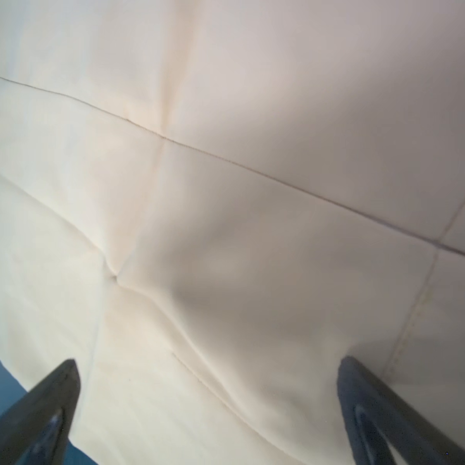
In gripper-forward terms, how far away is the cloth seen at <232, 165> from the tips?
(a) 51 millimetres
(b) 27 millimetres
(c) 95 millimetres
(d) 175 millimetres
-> a
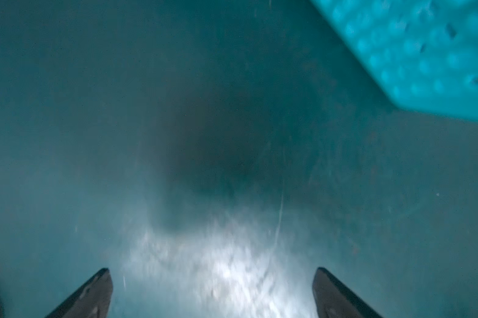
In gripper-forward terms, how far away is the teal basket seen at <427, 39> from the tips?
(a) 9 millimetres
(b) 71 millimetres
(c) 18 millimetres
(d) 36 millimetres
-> d
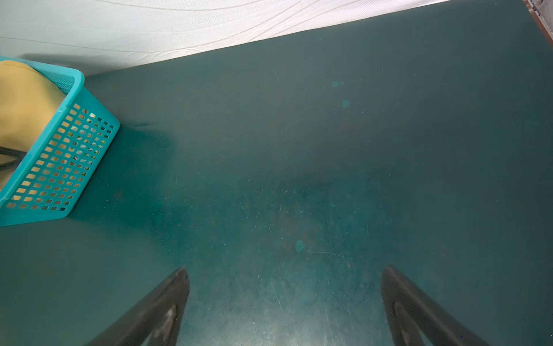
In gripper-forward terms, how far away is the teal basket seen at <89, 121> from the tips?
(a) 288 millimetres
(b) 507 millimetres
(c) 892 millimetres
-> a
